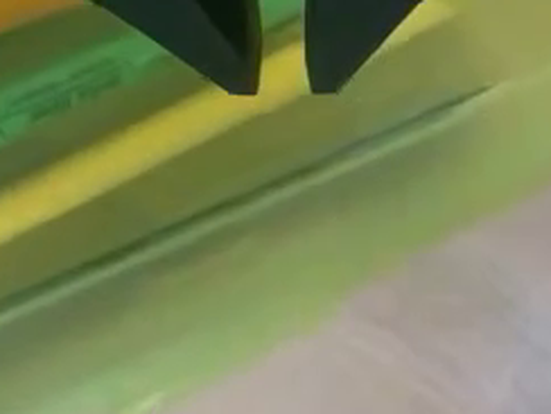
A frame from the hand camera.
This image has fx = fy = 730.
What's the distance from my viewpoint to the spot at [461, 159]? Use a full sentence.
The spot at [461, 159] lies at roughly 18.7 cm from the camera.

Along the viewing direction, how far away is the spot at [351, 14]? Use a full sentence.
Measured from the camera, the spot at [351, 14] is 7.8 cm away.

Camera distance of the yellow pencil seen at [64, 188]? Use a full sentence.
The yellow pencil seen at [64, 188] is at a depth of 14.6 cm.

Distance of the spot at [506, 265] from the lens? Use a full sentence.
The estimated depth of the spot at [506, 265] from the camera is 19.1 cm.

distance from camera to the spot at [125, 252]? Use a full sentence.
Relative to the camera, the spot at [125, 252] sits at a depth of 15.2 cm.

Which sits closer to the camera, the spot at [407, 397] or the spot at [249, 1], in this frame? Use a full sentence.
Comparing the spot at [407, 397] with the spot at [249, 1], the nearer to the camera is the spot at [249, 1].

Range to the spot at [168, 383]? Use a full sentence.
From the viewpoint of this photo, the spot at [168, 383] is 16.1 cm away.

